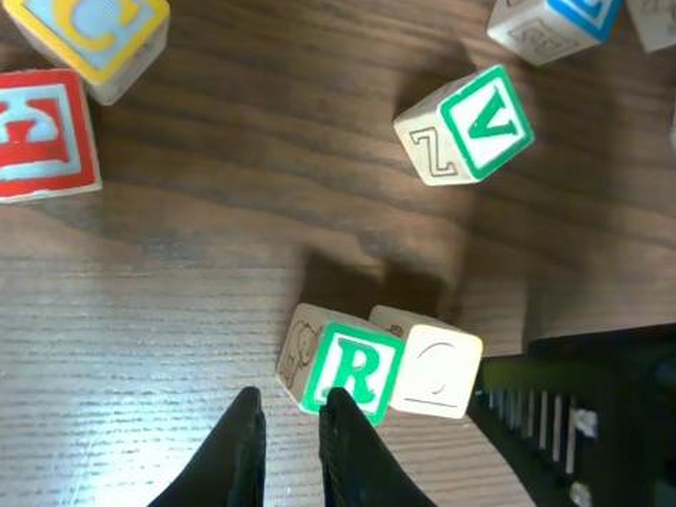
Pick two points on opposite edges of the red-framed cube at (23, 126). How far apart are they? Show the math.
Physical span: about 3.1 cm
Endpoints: (16, 71), (33, 197)
Span in pixels = sqrt((33 - 16)^2 + (197 - 71)^2) = 127 px
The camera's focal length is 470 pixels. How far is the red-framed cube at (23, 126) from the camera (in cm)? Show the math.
Distance = focal length * physical span / span in pixels = 470 * 3.1 / 127 = 11.5 cm
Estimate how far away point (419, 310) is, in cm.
18.8
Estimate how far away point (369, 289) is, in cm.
18.1
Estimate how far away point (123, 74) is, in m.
0.13
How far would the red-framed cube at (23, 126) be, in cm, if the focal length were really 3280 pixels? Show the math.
Distance = focal length * physical span / span in pixels = 3280 * 3.1 / 127 = 80.1 cm
